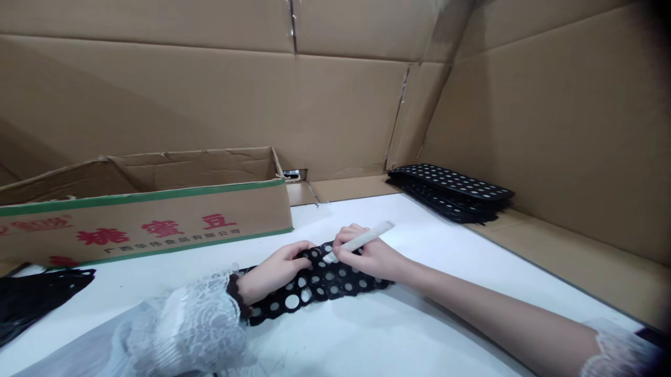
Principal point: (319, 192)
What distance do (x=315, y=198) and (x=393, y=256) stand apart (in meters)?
0.32

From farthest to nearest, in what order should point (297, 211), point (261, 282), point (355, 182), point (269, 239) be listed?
point (355, 182)
point (297, 211)
point (269, 239)
point (261, 282)

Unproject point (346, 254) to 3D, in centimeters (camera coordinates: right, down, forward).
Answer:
(3.4, 10.6, 21.1)

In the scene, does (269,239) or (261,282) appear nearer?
(261,282)

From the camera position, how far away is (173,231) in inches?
10.92

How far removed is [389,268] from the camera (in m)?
0.20

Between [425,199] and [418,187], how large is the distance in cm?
6.2

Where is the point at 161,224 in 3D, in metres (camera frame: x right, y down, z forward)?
(-0.252, 0.070, 0.262)

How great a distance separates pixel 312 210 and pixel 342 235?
0.21 m

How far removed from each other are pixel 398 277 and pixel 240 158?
532 mm

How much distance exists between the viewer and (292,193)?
539mm

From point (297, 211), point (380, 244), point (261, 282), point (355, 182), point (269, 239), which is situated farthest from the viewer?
point (355, 182)

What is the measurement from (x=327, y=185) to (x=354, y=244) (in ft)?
1.28

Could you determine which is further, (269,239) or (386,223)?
(269,239)

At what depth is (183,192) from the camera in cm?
22.9

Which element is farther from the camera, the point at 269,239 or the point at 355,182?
the point at 355,182

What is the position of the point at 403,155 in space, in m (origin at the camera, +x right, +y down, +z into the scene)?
(0.325, -0.192, 0.649)

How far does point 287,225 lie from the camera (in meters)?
0.34

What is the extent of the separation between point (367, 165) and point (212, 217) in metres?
0.55

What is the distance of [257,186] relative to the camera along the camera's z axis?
256 millimetres

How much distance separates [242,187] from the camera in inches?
9.89

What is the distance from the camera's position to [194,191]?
235 millimetres

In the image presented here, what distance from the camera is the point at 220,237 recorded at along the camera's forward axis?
0.31 metres
